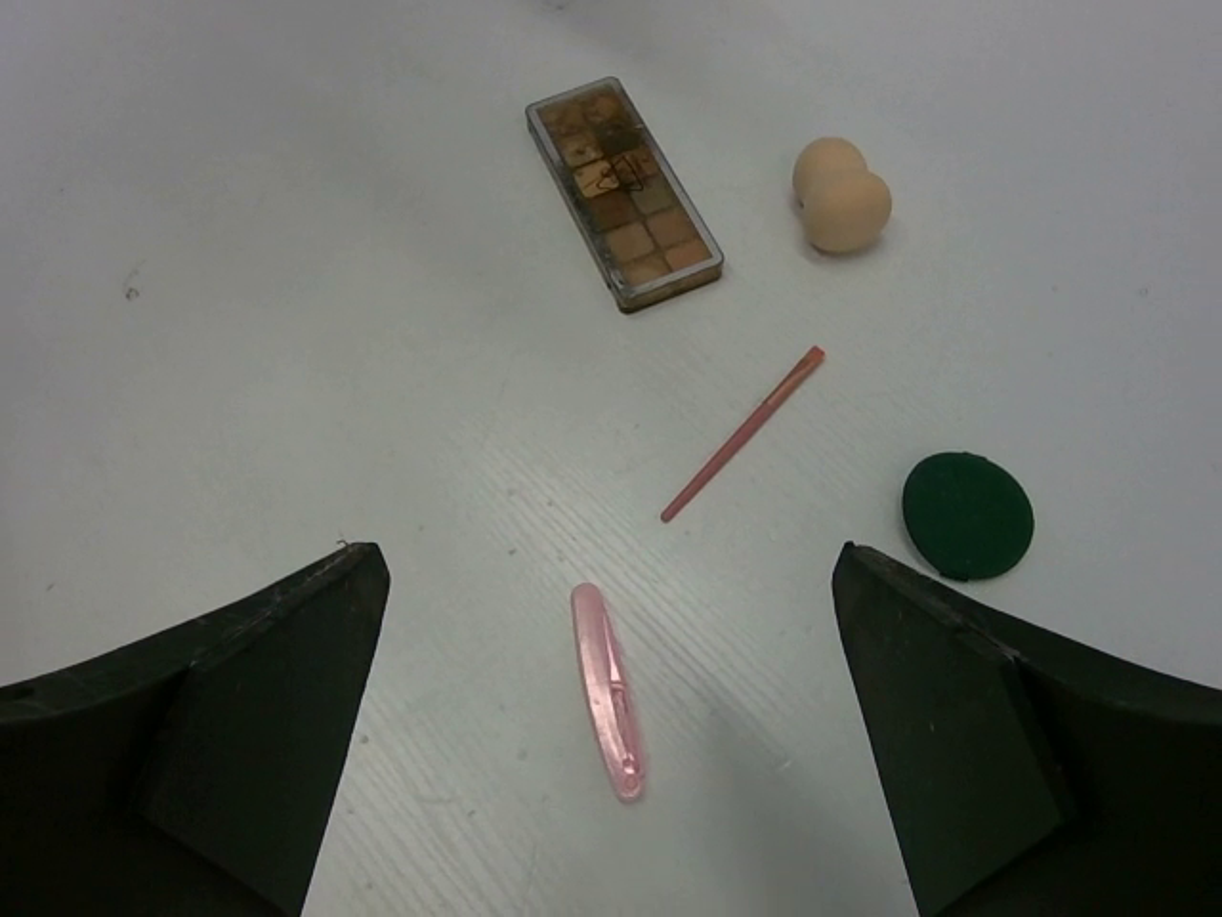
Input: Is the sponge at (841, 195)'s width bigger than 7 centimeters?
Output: no
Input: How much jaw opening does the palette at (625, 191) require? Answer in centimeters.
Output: 5.4 centimeters
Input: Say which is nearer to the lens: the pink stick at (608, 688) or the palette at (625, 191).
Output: the pink stick
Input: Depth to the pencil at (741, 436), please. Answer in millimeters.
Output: 314 millimeters
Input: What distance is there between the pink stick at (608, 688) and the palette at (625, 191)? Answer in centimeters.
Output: 22.9 centimeters
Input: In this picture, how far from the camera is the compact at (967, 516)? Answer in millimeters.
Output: 292 millimeters
